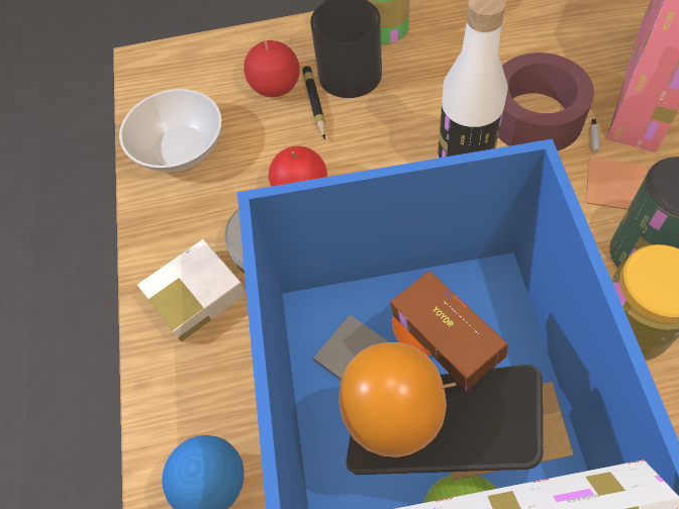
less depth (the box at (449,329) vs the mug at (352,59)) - the box
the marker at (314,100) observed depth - 777 millimetres
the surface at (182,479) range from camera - 513 millimetres
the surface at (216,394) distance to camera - 614 millimetres
